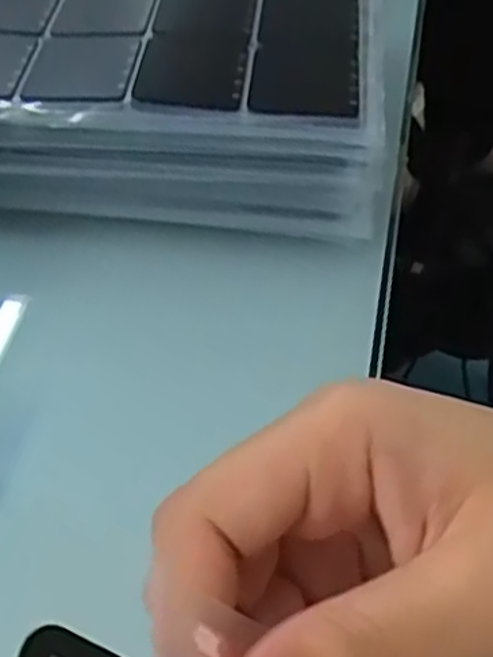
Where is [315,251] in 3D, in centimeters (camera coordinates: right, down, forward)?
(3.2, -3.6, 41.0)

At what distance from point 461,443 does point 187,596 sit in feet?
0.203

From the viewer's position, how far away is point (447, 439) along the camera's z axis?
0.172 m

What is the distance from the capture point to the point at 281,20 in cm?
44.6

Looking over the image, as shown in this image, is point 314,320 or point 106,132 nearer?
point 106,132

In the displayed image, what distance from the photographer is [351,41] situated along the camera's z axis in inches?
17.27

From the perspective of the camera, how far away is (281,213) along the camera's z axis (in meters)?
0.399

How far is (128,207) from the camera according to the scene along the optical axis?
40.6 centimetres

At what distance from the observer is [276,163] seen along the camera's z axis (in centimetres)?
38.2

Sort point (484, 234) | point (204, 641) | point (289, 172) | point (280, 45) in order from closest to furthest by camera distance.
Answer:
point (204, 641), point (289, 172), point (280, 45), point (484, 234)

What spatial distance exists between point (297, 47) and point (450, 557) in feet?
1.086

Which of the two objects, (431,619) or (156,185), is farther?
(156,185)

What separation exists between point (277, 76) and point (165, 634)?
1.107 feet

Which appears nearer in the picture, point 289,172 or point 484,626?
point 484,626

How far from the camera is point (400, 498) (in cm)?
17.1

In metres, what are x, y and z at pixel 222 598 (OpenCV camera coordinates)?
(-0.004, 0.050, 0.156)

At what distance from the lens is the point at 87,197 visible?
1.323 feet

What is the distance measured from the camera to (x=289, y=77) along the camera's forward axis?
435mm

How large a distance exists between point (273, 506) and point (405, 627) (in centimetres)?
3.2

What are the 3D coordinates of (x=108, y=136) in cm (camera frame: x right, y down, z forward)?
(-6.2, -8.6, 38.4)

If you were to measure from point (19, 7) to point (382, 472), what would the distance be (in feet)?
1.227

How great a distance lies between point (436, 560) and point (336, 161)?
0.814ft

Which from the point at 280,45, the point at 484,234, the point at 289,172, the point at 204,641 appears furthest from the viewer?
the point at 484,234
